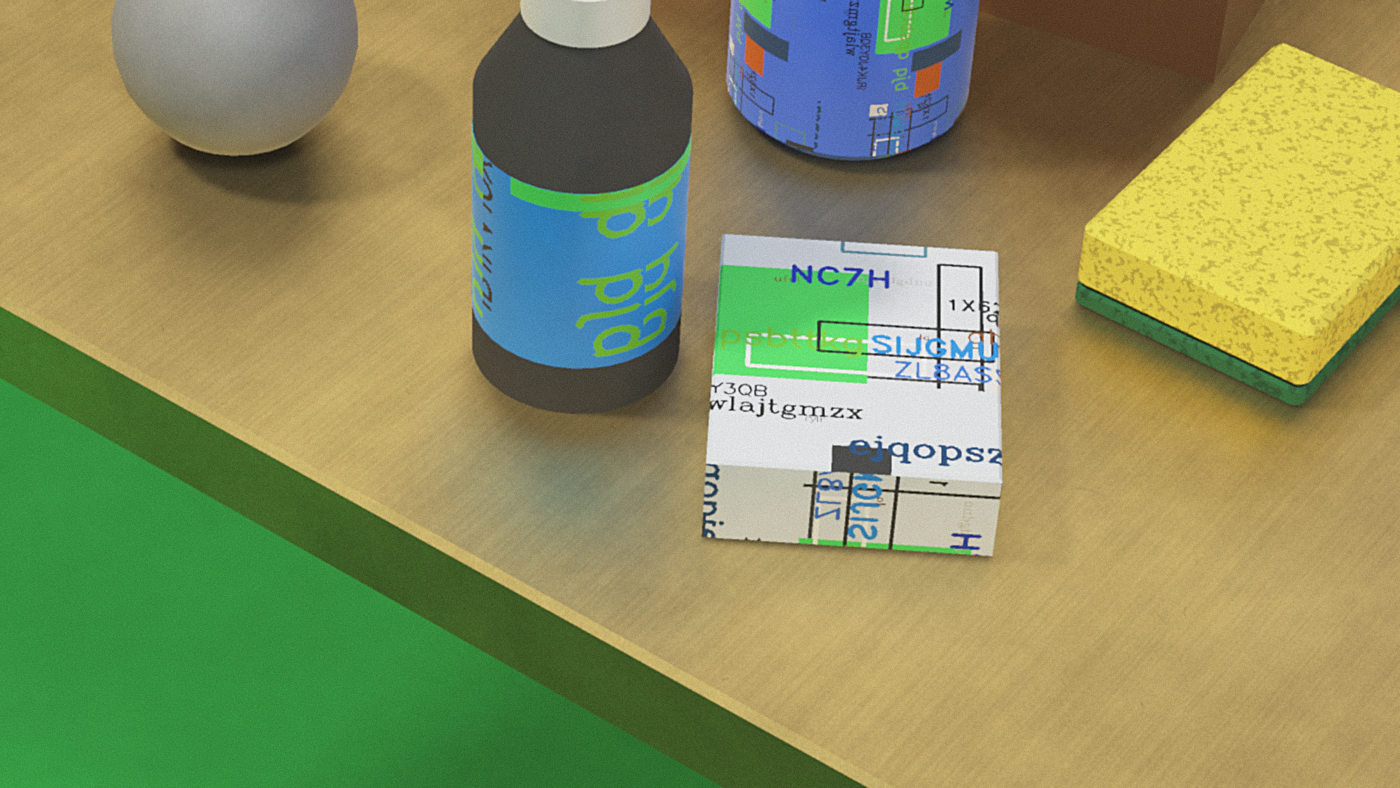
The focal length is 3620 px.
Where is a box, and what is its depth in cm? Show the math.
Pixel: (855, 396)
Edge pixels: (712, 385), (1000, 404)
Size in pixels = √((1000 − 712)² + (404 − 385)²) = 289 px
Real size ≈ 6.9 cm
Depth = focal length × real size / size in pixels = 3620 × 6.9 / 289 = 86.4 cm
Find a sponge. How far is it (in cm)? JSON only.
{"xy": [1261, 228], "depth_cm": 91.3}
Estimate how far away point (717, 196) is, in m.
0.954
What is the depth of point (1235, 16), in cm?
99.9
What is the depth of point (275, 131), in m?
0.931
